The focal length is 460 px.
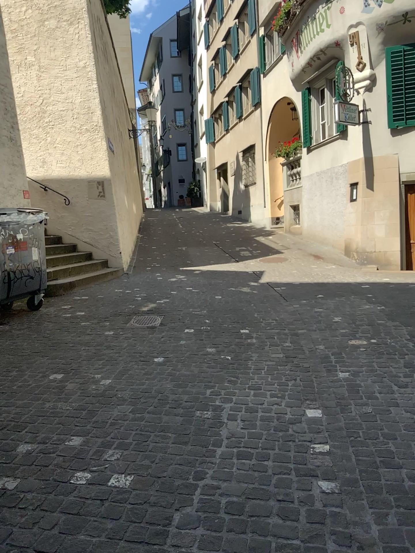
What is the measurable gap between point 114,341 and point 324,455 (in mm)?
2642

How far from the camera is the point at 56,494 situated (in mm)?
2129

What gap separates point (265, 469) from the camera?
2.29 metres

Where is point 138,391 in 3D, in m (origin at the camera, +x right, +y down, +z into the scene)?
(-0.50, 0.82, 3.28)

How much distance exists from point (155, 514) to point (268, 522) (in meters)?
0.48

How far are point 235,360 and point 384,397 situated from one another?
4.26ft

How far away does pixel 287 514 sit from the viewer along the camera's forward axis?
6.42 ft

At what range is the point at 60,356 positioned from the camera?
4.10 meters

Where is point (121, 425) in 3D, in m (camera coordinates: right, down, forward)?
(-0.52, 0.90, 2.76)

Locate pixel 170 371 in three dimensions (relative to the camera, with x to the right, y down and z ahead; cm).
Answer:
(-30, 77, 367)

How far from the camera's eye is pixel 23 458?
8.02ft

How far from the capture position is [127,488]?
2.16 meters

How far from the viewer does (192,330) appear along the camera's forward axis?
16.2 ft

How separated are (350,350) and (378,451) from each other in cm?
172

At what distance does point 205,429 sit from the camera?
8.84ft

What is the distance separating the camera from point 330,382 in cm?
335

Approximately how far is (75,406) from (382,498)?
76.2 inches
